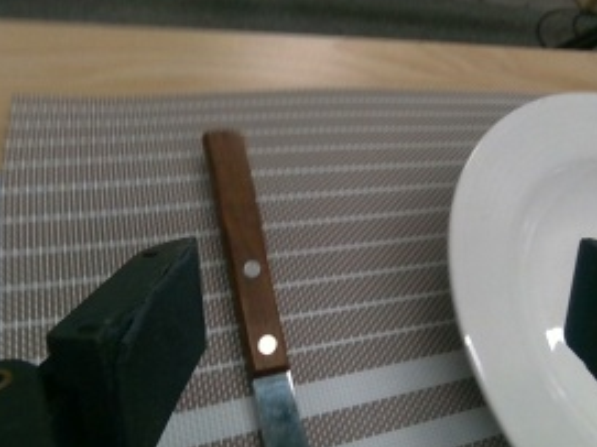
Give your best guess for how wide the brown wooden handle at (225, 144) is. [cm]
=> It measures about 1.4 centimeters.
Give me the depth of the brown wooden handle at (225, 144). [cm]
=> It's 19.0 centimeters away.
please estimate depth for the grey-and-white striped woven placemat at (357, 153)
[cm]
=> It's about 22.6 centimeters away.
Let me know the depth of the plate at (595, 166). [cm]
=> 22.4 centimeters from the camera.
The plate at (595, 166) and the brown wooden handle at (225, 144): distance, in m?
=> About 0.169 meters apart.
